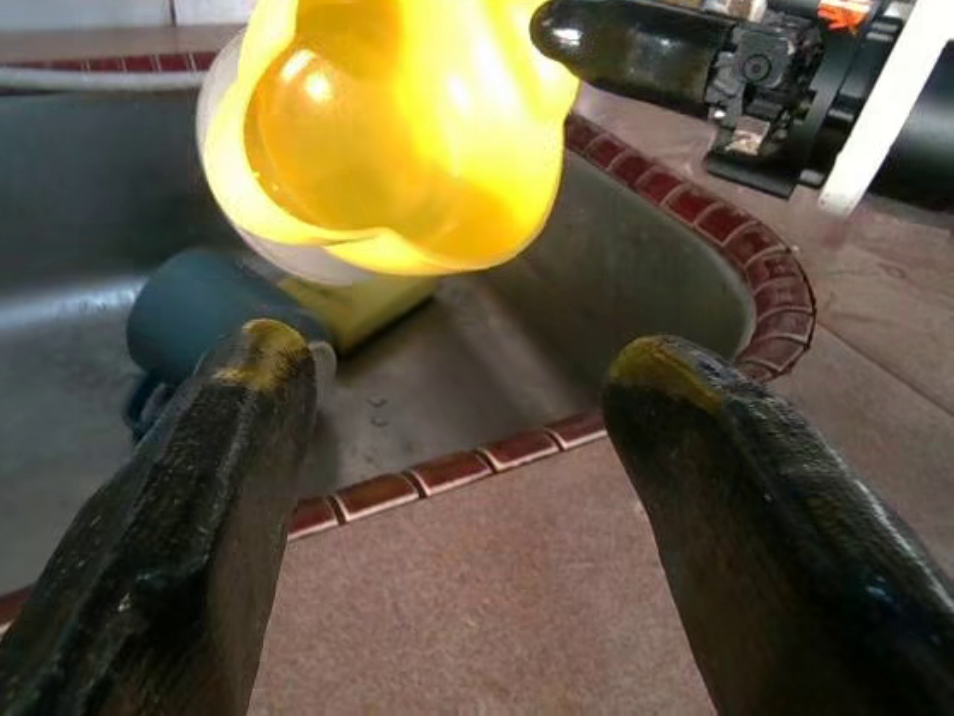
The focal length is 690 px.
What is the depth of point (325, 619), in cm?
13.5
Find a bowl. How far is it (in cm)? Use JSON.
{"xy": [388, 99], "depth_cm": 24.6}
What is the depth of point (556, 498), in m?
0.16
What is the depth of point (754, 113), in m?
0.18
